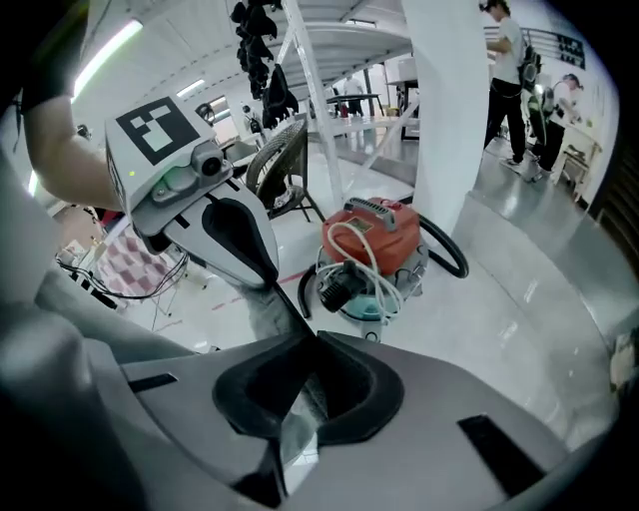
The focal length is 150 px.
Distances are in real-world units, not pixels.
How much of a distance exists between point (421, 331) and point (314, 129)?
3.059ft

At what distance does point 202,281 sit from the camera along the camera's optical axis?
1.003 metres

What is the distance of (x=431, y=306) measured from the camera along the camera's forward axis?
0.549 metres

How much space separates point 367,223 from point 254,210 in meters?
0.269

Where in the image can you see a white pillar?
(449, 101)

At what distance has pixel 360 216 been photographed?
0.368 m

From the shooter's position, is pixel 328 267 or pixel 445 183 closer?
pixel 328 267

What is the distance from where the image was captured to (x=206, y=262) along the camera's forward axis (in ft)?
0.372

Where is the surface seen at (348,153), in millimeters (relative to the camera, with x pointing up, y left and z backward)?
(1057, -340, -1379)

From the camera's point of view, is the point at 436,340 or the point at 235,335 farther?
the point at 235,335

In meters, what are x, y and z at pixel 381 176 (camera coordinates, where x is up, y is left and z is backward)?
(0.615, -0.512, -1.048)

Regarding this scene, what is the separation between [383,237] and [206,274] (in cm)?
127.0

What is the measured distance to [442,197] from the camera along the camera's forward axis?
1.897ft

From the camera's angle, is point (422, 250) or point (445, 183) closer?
point (422, 250)

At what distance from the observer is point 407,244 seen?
0.321m

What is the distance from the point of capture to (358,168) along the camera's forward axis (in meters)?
1.222

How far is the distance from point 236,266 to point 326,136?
57.8 cm

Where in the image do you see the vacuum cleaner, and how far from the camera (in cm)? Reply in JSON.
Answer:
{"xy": [371, 249], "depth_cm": 29.1}

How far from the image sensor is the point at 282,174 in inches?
18.36
